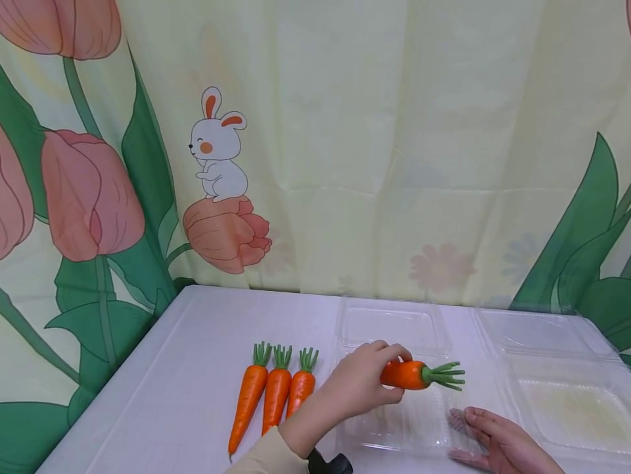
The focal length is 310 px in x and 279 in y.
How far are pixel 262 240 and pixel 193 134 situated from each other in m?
0.294

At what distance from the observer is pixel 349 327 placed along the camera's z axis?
2.239 feet

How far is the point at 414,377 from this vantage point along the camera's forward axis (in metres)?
0.433

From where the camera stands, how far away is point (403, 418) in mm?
522

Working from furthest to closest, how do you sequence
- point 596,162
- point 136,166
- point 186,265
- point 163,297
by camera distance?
point 186,265 → point 163,297 → point 136,166 → point 596,162

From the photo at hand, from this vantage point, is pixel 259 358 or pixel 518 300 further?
pixel 518 300

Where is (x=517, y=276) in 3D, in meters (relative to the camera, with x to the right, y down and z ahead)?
(0.463, 0.101, 0.686)

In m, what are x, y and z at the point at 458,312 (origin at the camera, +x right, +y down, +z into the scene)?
(0.336, 0.195, 0.707)

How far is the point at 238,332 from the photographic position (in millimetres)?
700

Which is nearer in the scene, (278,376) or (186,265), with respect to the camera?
(278,376)

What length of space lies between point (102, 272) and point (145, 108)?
371 millimetres

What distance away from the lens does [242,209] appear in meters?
0.720

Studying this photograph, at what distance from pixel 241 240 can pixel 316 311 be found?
26.7cm

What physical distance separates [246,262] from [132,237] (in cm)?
25.6

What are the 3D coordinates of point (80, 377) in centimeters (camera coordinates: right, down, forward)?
(-42.1, 27.9, 56.9)

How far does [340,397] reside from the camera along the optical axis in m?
0.384

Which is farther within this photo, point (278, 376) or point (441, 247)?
point (441, 247)

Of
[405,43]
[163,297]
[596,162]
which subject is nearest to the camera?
[405,43]

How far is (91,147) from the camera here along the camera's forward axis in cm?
58.4

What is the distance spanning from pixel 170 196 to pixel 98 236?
176 millimetres

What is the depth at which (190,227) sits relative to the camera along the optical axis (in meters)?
0.730

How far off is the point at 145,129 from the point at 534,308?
3.178 ft

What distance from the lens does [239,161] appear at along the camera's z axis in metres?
0.653
